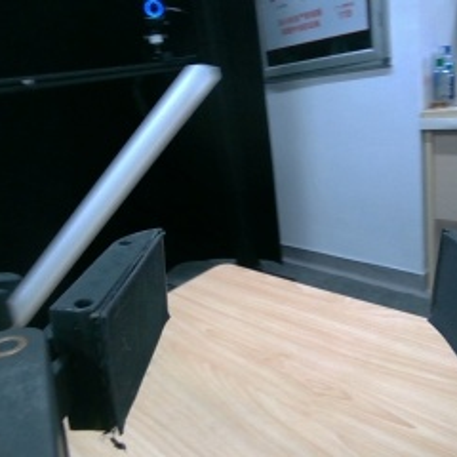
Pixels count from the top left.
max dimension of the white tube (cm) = 17
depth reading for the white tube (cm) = 23
